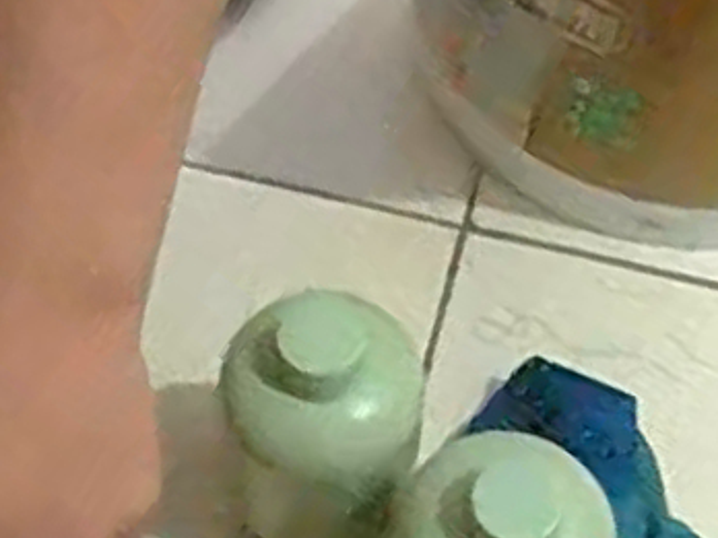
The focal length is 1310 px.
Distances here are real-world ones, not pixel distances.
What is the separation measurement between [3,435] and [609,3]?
0.856ft

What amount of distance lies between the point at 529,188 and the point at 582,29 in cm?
13.4

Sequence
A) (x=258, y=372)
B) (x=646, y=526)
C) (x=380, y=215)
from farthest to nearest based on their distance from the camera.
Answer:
(x=380, y=215), (x=646, y=526), (x=258, y=372)

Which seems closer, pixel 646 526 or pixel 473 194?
pixel 646 526

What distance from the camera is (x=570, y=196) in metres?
0.607

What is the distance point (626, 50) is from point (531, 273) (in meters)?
0.143

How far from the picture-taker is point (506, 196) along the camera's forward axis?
24.23 inches

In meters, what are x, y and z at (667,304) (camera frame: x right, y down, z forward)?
(0.136, 0.016, 0.585)

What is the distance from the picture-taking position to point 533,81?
21.13 inches

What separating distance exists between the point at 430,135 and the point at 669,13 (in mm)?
188

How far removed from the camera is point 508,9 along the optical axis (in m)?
0.519

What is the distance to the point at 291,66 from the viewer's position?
63.5cm

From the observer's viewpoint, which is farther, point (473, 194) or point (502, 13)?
point (473, 194)

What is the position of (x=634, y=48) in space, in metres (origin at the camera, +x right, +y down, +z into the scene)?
(0.098, -0.078, 0.479)

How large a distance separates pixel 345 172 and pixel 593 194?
0.374 feet

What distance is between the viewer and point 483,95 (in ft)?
1.898

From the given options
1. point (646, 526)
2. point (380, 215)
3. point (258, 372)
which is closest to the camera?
point (258, 372)

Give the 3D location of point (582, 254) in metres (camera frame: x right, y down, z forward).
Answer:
(0.101, -0.006, 0.600)

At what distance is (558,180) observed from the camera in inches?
23.91

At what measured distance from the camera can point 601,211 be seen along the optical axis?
1.973 ft

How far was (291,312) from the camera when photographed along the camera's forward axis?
0.439 meters

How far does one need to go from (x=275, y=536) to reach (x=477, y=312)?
0.142 m
